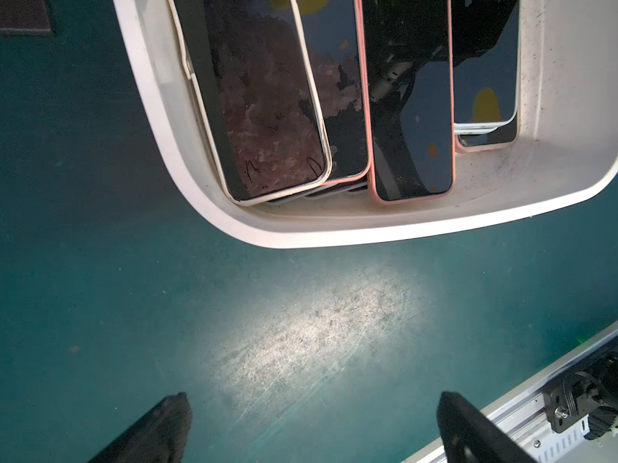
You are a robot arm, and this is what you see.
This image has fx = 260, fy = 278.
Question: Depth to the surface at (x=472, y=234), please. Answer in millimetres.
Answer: 270

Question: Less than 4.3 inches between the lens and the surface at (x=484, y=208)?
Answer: No

